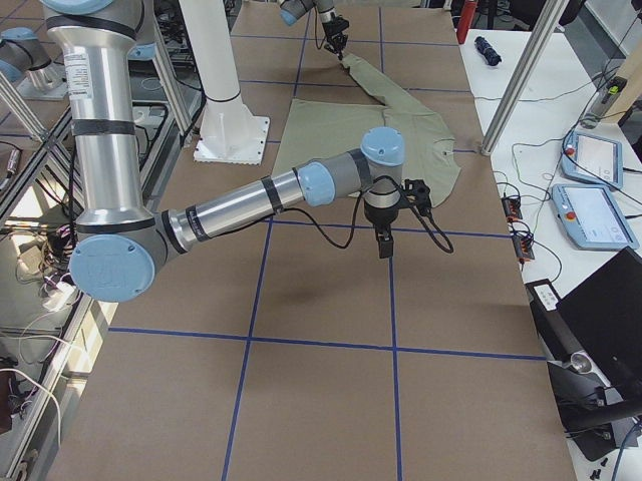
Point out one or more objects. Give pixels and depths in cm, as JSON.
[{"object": "red cylinder bottle", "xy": [466, 16], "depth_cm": 199.0}, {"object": "black laptop", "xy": [592, 337], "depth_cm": 92.2}, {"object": "dark folded umbrella", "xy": [493, 58], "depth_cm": 196.5}, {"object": "aluminium frame post", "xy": [529, 69], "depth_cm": 113.3}]
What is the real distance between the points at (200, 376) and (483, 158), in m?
1.235
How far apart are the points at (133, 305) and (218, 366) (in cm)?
32.0
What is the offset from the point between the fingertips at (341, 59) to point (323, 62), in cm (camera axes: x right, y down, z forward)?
-8.6, 0.0, 3.2
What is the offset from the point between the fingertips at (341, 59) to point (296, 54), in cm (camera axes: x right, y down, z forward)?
-22.2, -6.5, 8.4
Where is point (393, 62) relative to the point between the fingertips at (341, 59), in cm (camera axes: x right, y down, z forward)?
26.0, -0.7, 4.6
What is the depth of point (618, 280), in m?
0.809
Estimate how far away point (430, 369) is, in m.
0.978
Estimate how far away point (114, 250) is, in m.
0.561
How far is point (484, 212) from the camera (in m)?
1.278
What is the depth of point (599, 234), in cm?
131.7
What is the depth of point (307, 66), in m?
1.802
